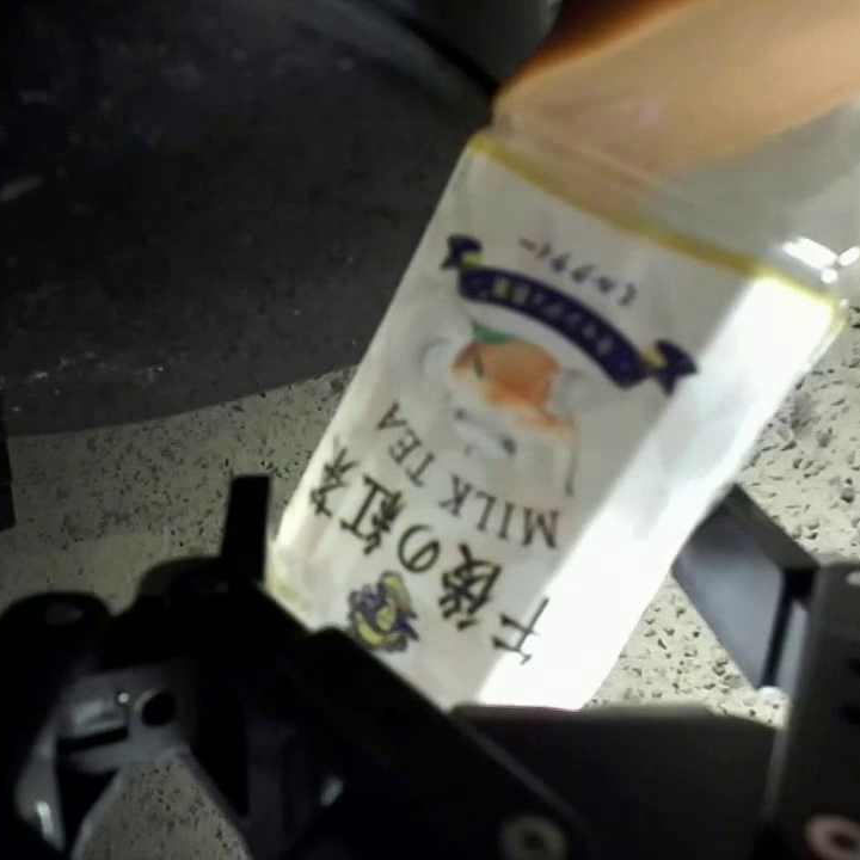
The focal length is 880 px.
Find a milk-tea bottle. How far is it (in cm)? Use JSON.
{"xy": [720, 145], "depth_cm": 11.0}
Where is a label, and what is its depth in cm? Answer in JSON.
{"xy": [593, 350], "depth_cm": 11.7}
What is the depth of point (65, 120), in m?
0.126
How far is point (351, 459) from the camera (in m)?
0.138
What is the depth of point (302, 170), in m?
0.157
